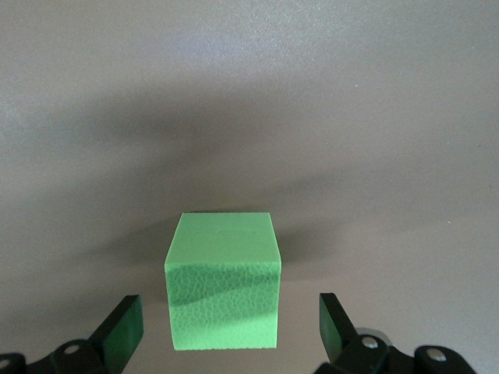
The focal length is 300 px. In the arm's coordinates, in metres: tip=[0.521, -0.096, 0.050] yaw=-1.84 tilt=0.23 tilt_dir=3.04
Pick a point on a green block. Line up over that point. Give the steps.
Green block: pixel (224, 280)
Spot straight below the gripper: (231, 298)
Error right in the image ≈ -0.004 m
Error up in the image ≈ 0.011 m
Image right, in the arm's axes = (cos(yaw), sin(yaw)) = (cos(-1.84), sin(-1.84)) = (-0.266, -0.964)
Image up, in the arm's axes = (-sin(yaw), cos(yaw)) = (0.964, -0.266)
Move = error right × image right + error up × image up = -0.004 × (-0.266, -0.964) + 0.011 × (0.964, -0.266) = (0.012, 0.001) m
Target = tip + move = (0.521, -0.096) + (0.012, 0.001) = (0.533, -0.095) m
Length of the move = √(0.012² + 0.001²) = 0.012 m
Lined up already (within 0.02 m)? 0.012 < 0.02, so yes
